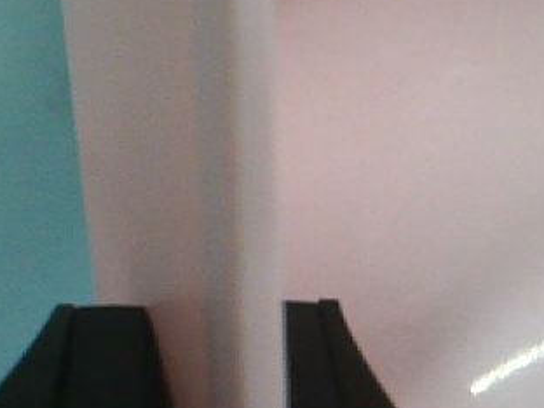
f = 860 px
what depth is the wall seen at (x=183, y=79) at
A) 4.7 cm B) 9.3 cm
B) 9.3 cm
The spot at pixel (x=176, y=384) — depth?
A) 9.6 cm B) 19.7 cm C) 4.6 cm D) 2.2 cm
A) 9.6 cm
Depth of the spot at pixel (x=171, y=103) from the viewer?
A) 3.6 cm B) 6.1 cm C) 2.2 cm D) 10.0 cm
D) 10.0 cm
Identify whichever of the spot at pixel (x=279, y=326) and the spot at pixel (x=494, y=330) lies farther from the camera.
A) the spot at pixel (x=494, y=330) B) the spot at pixel (x=279, y=326)
A) the spot at pixel (x=494, y=330)
Which of these two is further from the camera: the spot at pixel (x=122, y=239), the spot at pixel (x=433, y=34)?
A) the spot at pixel (x=433, y=34) B) the spot at pixel (x=122, y=239)
A) the spot at pixel (x=433, y=34)
What's the z-distance of the spot at pixel (x=455, y=72) from the camera?
A) 19.1 cm B) 47.7 cm C) 30.2 cm D) 75.3 cm
A) 19.1 cm
Next, the distance between the spot at pixel (x=171, y=103) and the wall seen at (x=183, y=79). (Unit: cm)
0.8 cm.
How much distance lies between the spot at pixel (x=122, y=239) and the spot at pixel (x=455, y=72), point to point?
A) 4.4 cm B) 9.6 cm
B) 9.6 cm
